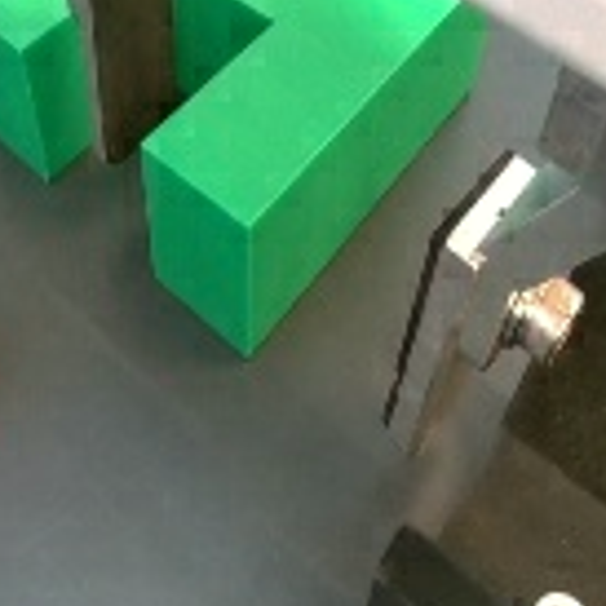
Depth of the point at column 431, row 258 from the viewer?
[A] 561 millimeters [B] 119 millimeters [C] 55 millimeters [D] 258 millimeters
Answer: [B] 119 millimeters
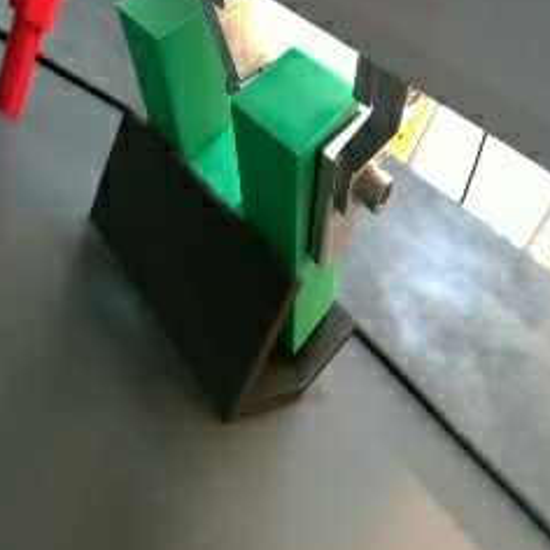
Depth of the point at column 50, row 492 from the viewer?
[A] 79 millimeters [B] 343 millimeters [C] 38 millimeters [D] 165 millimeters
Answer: [A] 79 millimeters
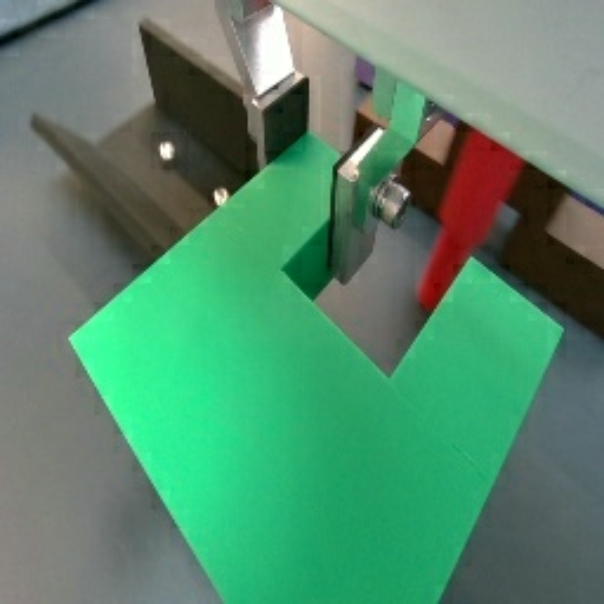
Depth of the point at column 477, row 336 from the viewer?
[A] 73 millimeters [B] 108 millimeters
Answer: [B] 108 millimeters
